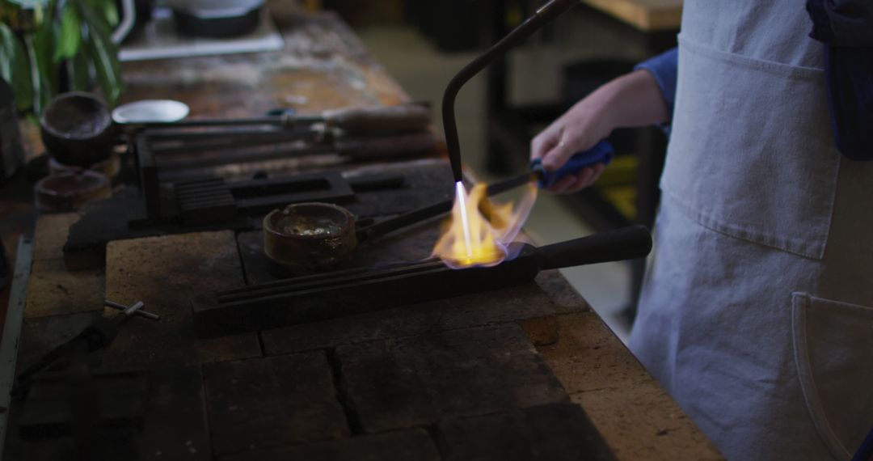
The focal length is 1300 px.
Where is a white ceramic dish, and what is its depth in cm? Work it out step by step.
Position in the image: (150, 112)
Endpoints: (111, 113), (189, 109)
Size in the image = sqrt((189 - 111)^2 + (113 - 109)^2) = 78 px
Actual size: about 10.3 cm
Distance from the camera = focal length * actual size / size in the image = 1300 * 10.3 / 78 = 171.7 cm
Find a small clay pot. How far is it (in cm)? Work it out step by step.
Position in the image: (308, 238)
Endpoints: (263, 247), (353, 228)
Size in the image = sqrt((353 - 263)^2 + (247 - 228)^2) = 92 px
Actual size: about 8.7 cm
Distance from the camera = focal length * actual size / size in the image = 1300 * 8.7 / 92 = 122.9 cm
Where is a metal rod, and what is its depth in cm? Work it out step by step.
Position in the image: (436, 209)
Endpoints: (356, 236), (537, 173)
Size in the image = sqrt((537 - 356)^2 + (236 - 173)^2) = 192 px
Actual size: about 19.8 cm
Distance from the camera = focal length * actual size / size in the image = 1300 * 19.8 / 192 = 134.1 cm
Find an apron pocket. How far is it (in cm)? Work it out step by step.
Position in the image: (752, 150)
Endpoints: (682, 35), (806, 255)
Size in the image = sqrt((806 - 682)^2 + (255 - 35)^2) = 253 px
Actual size: about 24.1 cm
Distance from the camera = focal length * actual size / size in the image = 1300 * 24.1 / 253 = 123.8 cm
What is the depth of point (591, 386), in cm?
110.7
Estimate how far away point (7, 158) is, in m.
1.54
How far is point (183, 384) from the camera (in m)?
1.08
